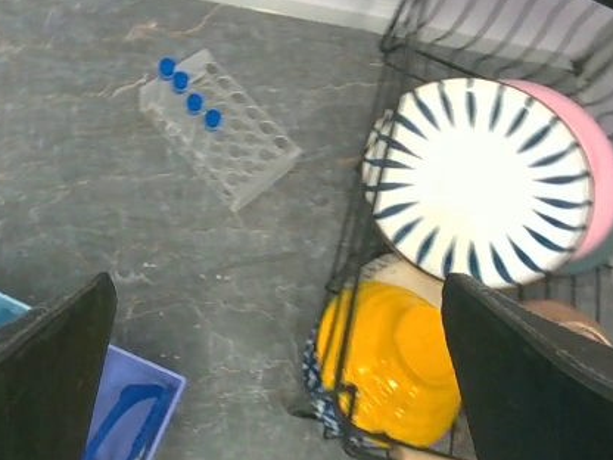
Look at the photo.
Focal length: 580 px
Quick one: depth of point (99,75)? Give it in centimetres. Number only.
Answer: 52.0
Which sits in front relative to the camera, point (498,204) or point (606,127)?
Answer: point (498,204)
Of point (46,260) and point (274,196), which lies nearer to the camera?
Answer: point (46,260)
